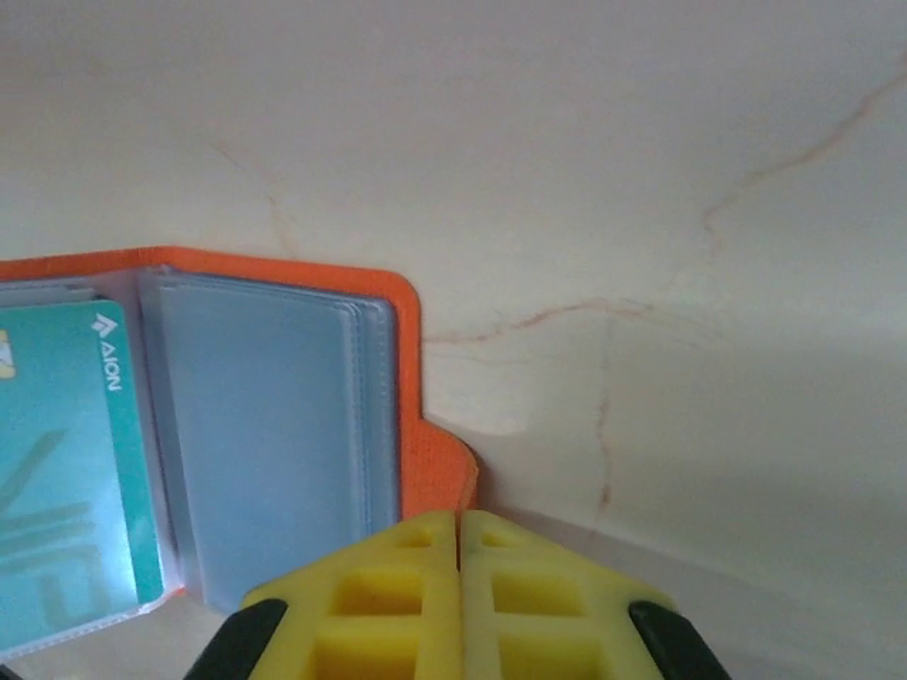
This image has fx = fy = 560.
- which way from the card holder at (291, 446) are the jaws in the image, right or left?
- Right.
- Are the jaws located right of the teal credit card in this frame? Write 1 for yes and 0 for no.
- 1
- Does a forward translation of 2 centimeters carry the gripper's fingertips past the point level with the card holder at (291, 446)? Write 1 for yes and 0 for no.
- 0
